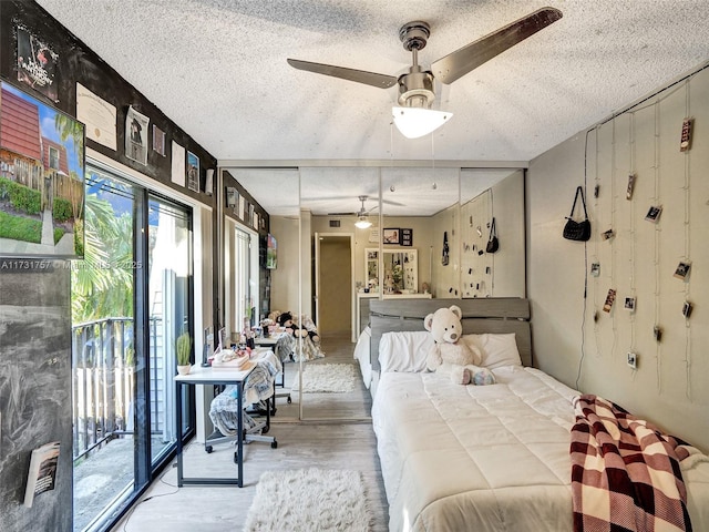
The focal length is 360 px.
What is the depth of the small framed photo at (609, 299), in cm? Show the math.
Opposite edges: (613, 289), (605, 312)
Physical size: about 16.3 cm
Size in pixels = sqrt((613 - 605)^2 + (312 - 289)^2) = 24 px
Depth = focal length * physical size / size in pixels = 360 * 16.3 / 24 = 244.5 cm
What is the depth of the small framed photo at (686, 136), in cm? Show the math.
Opposite edges: (688, 118), (684, 151)
Physical size: about 17.3 cm
Size in pixels = sqrt((688 - 684)^2 + (151 - 118)^2) = 33 px
Depth = focal length * physical size / size in pixels = 360 * 17.3 / 33 = 188.7 cm
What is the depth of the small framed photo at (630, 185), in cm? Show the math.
Opposite edges: (633, 173), (628, 200)
Physical size: about 16.5 cm
Size in pixels = sqrt((633 - 628)^2 + (200 - 173)^2) = 27 px
Depth = focal length * physical size / size in pixels = 360 * 16.5 / 27 = 220.0 cm
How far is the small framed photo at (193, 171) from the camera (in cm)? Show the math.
Opposite edges: (192, 153), (192, 190)
Physical size: about 29.7 cm
Size in pixels = 190 - 153 = 37 px
Depth = focal length * physical size / size in pixels = 360 * 29.7 / 37 = 289.0 cm
